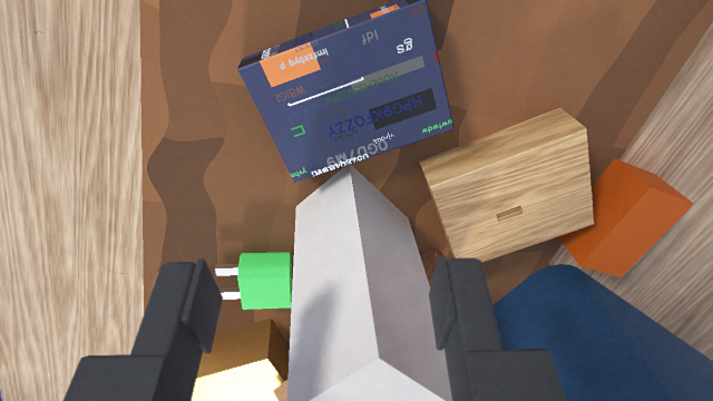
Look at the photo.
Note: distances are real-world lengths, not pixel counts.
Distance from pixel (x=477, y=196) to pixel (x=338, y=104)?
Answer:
9.4 cm
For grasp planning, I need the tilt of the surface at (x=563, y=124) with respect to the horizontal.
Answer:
90°
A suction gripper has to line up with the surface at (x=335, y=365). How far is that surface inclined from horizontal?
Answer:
90°
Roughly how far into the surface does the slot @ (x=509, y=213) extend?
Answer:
0.3 cm
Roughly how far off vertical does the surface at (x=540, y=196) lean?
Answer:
90°
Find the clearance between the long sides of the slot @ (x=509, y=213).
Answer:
0.6 cm
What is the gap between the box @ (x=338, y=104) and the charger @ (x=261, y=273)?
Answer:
6.3 cm
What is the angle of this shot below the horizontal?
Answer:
55°
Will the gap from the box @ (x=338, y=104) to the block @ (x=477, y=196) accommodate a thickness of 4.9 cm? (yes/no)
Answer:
no
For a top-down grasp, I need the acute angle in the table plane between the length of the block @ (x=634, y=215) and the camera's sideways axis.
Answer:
68°
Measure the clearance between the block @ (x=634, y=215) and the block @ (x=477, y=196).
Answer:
0.8 cm
